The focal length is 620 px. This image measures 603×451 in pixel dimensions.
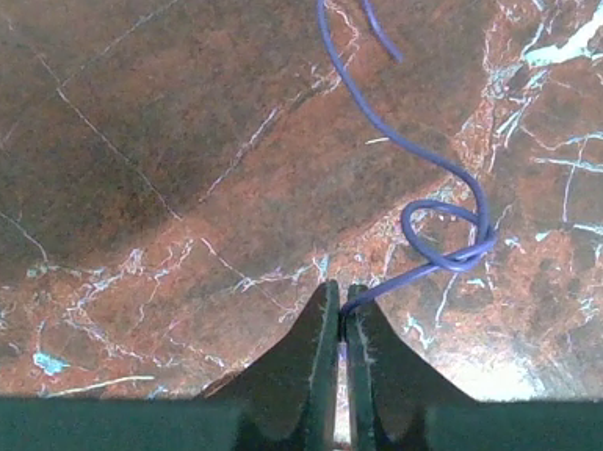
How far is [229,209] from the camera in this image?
0.19 meters

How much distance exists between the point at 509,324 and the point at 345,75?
10.9cm

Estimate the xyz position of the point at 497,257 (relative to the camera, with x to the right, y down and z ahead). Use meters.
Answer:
(0.072, 0.012, 0.219)

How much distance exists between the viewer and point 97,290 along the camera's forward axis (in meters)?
0.18

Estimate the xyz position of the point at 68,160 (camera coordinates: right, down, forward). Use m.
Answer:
(-0.067, -0.019, 0.181)

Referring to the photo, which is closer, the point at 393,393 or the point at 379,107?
the point at 393,393

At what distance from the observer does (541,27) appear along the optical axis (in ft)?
0.72

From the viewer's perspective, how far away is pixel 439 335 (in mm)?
215

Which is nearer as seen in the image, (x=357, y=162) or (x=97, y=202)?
(x=97, y=202)

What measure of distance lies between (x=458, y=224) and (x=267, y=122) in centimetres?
7.6

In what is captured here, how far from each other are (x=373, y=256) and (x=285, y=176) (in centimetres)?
4.0

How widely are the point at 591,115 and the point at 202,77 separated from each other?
146mm

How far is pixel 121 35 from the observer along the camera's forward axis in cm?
18.2

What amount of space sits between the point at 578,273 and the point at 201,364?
0.14m

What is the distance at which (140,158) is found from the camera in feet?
0.61

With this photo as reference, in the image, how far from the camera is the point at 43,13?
17.7 cm

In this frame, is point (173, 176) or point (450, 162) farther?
point (450, 162)

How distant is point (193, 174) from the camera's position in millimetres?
190

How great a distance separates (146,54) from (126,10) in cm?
1.4

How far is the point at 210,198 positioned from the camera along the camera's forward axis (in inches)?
7.55

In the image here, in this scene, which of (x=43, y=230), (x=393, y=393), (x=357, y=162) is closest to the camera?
(x=393, y=393)

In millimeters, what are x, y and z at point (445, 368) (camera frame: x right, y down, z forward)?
(52, 51, 216)

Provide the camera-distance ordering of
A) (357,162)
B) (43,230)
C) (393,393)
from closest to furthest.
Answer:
(393,393) < (43,230) < (357,162)
